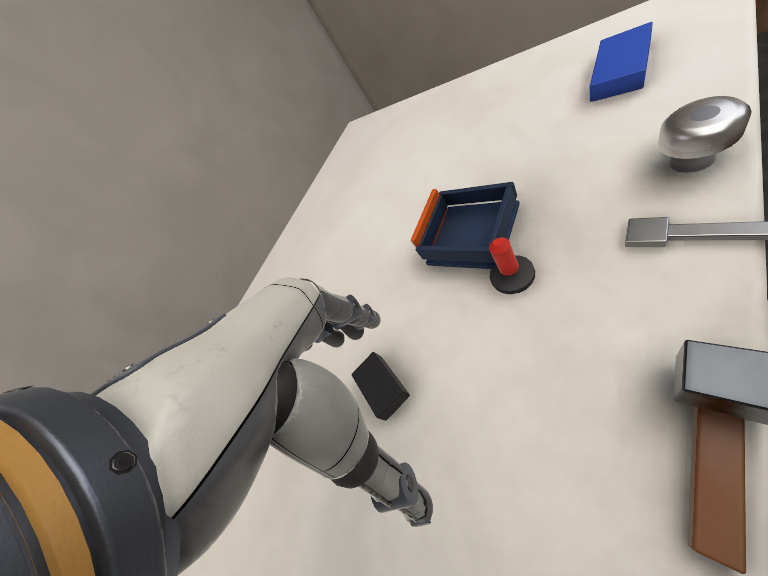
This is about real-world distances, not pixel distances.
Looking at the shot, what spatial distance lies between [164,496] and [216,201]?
190.5 cm

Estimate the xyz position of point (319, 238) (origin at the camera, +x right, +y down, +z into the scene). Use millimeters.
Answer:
(-150, -115, 667)

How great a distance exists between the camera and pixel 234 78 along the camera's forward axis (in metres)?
1.65

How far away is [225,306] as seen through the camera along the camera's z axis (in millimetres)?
1731

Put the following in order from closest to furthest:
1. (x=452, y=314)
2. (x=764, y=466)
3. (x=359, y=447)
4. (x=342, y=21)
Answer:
1. (x=359, y=447)
2. (x=764, y=466)
3. (x=452, y=314)
4. (x=342, y=21)

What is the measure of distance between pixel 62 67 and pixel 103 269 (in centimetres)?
82.6

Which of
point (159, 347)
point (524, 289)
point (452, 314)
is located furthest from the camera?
point (159, 347)

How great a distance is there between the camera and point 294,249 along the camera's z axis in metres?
0.71

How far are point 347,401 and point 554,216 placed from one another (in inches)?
14.83

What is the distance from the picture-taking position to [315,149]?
2.09 metres

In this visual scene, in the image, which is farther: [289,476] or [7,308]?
[7,308]

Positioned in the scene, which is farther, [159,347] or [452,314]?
[159,347]

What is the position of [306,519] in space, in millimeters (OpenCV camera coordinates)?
(-94, 282, 349)

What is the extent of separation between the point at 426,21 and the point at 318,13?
77.9 centimetres

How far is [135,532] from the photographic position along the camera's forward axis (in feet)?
0.15

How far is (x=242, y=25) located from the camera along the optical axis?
164.9 cm

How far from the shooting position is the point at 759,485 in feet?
0.63

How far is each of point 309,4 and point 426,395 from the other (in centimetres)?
266.0

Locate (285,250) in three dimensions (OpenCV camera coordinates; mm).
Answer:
(-251, -96, 730)

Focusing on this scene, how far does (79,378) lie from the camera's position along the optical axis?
1.29 m

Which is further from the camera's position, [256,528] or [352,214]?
[352,214]

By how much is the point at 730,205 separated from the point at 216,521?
44.3 cm

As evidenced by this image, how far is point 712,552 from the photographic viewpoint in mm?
177
